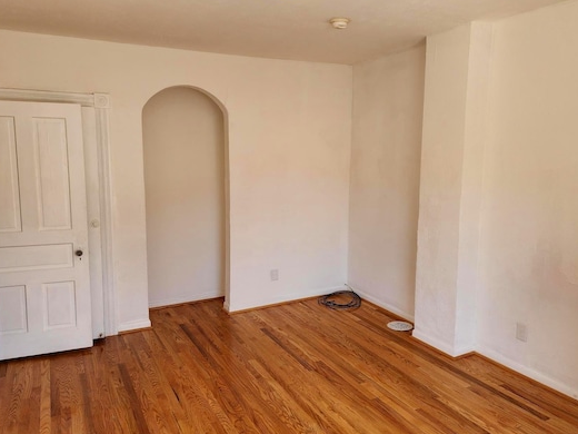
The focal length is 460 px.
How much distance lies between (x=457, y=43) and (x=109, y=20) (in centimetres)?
249

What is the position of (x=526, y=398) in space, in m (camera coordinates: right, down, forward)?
(1.55, 1.19, 2.94)

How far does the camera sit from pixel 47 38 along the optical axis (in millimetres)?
3665

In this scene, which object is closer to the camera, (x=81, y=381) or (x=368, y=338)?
(x=81, y=381)

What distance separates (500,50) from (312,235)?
257cm

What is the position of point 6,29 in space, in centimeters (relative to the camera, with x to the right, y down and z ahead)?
(-209, -139, 352)

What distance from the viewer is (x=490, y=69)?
3356 mm

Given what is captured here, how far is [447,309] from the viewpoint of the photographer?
11.8 feet

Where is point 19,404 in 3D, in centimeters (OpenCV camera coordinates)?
(-170, 118, 297)

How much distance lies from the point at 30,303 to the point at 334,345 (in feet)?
7.98

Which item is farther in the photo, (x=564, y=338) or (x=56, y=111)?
(x=56, y=111)

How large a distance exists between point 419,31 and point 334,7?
918 mm

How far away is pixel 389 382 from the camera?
3212mm

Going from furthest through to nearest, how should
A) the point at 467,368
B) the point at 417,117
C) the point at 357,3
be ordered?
1. the point at 417,117
2. the point at 467,368
3. the point at 357,3

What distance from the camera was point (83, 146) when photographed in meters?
3.81

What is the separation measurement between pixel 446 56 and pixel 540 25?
2.21ft

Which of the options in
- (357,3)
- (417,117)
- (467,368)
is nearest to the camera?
(357,3)

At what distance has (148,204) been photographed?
470 centimetres

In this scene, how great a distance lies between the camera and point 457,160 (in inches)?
136

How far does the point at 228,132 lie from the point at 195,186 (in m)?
0.80

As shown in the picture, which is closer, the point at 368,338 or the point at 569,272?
the point at 569,272

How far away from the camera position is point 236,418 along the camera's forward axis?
2791 mm

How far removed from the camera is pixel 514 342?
3310 millimetres
